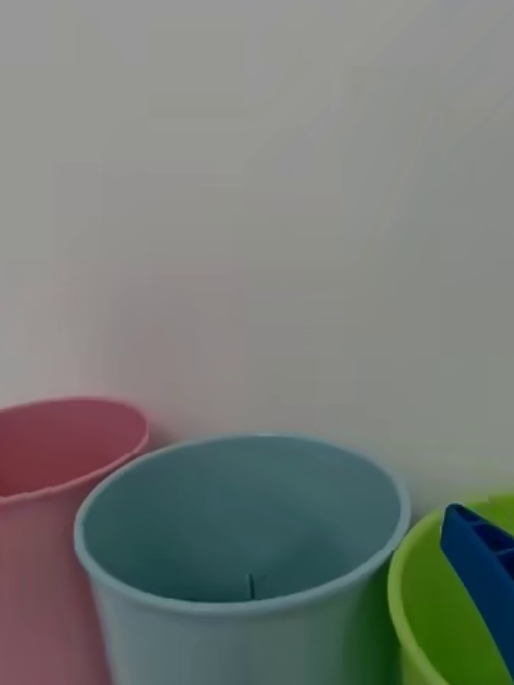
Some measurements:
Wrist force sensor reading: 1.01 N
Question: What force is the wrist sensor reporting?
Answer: 1.01 N

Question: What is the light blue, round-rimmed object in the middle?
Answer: It is an open plastic bin or cup.

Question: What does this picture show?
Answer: Three open plastic containers, pink, light blue and lime green, stand in a row against a plain pale background, with a dark blue object at the right edge.

Question: Check whether point x=338, y=600 lies at a greater depth than point x=252, y=134. Reply YES or NO.
Answer: NO

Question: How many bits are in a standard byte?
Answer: Eight bits

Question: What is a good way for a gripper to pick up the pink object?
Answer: Pinch its rim gently

